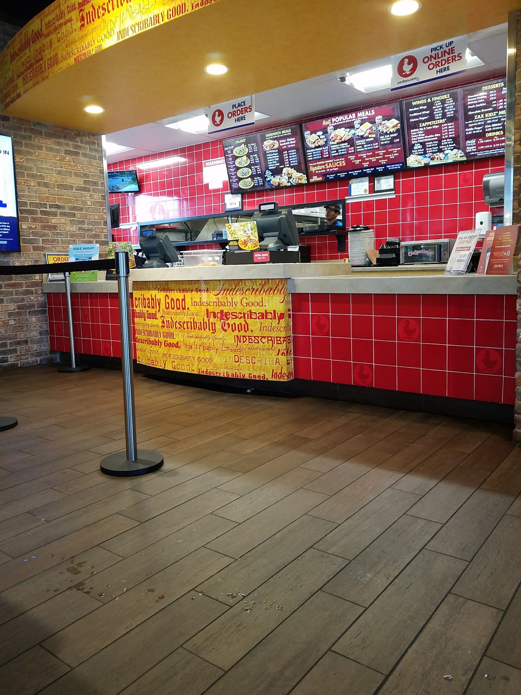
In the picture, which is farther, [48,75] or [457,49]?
[48,75]

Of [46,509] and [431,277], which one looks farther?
[431,277]

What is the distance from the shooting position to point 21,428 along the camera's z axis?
11.9 ft

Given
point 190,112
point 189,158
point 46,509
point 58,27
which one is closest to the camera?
point 46,509

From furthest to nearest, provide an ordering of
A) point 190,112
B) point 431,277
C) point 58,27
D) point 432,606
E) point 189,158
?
point 189,158
point 190,112
point 58,27
point 431,277
point 432,606

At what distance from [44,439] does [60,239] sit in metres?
3.66

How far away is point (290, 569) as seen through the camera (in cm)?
182

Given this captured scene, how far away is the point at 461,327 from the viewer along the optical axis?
11.2 feet

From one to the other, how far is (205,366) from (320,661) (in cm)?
339

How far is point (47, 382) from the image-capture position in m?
5.25

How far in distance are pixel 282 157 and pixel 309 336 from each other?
4237mm

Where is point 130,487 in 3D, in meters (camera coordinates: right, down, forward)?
(-0.61, 0.66, 2.58)

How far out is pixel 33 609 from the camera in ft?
5.39

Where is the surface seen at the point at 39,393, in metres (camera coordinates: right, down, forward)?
(-1.90, 0.40, 4.74)

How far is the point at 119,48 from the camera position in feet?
13.7

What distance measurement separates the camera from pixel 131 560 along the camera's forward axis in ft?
6.24

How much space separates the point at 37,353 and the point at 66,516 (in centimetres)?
449

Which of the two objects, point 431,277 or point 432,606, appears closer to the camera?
point 432,606

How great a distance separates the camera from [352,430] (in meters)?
3.34

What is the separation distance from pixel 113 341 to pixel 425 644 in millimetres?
4850

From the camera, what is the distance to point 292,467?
9.05ft

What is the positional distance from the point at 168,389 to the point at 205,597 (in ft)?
10.4

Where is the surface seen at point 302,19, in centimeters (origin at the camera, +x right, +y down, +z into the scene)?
(29, -226, 379)
